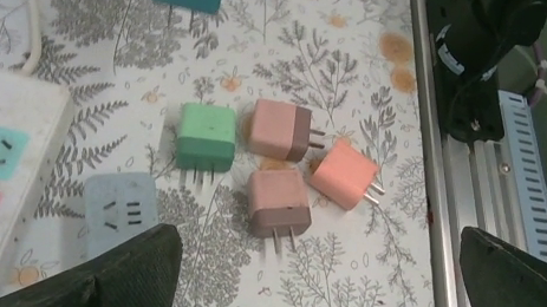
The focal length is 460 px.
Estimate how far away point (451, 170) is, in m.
0.434
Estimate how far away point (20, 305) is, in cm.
8.2
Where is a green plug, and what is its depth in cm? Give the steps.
Location: (207, 125)
Endpoints: (203, 171), (209, 105)
Span in pixels = √((209 - 203)² + (171 - 105)²) = 66 px
True span ≈ 5.0 cm
Distance = focal length × true span / span in pixels = 460 × 5.0 / 66 = 34.8 cm
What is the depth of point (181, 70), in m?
0.387
